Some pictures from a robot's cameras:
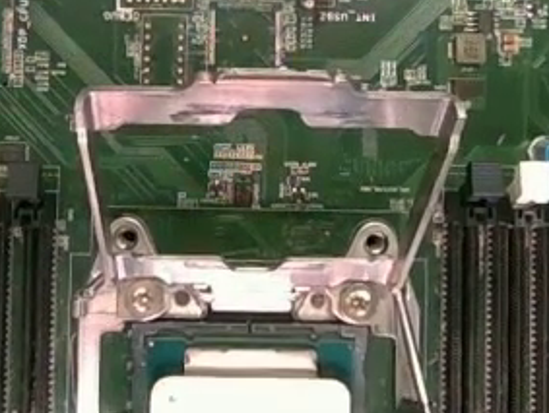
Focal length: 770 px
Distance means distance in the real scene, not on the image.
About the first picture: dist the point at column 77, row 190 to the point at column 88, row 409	4.9 centimeters
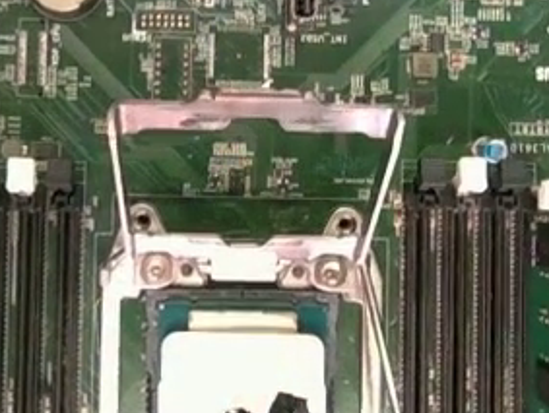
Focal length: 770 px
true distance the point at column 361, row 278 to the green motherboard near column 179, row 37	8.2 centimeters
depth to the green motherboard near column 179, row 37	20.9 centimeters
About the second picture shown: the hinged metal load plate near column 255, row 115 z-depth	20.6 centimeters
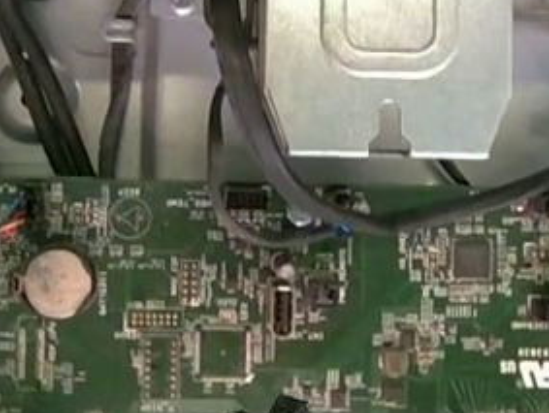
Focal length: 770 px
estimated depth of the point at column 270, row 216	23.4 centimeters
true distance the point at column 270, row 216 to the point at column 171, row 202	3.0 centimeters
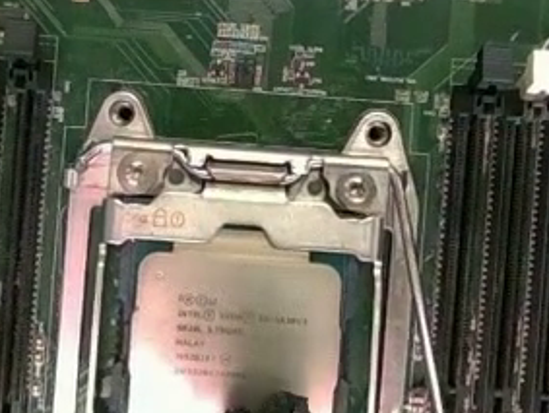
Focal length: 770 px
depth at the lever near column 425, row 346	17.5 centimeters
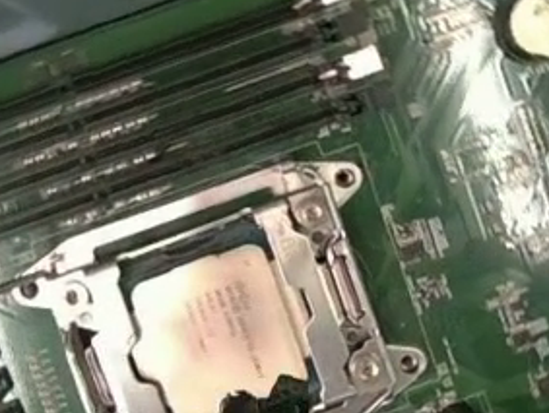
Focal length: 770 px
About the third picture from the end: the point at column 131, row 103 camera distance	24.2 centimeters
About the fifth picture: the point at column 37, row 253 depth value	21.7 centimeters
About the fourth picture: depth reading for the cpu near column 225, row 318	16.4 centimeters
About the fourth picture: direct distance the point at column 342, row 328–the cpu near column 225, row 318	2.5 centimeters
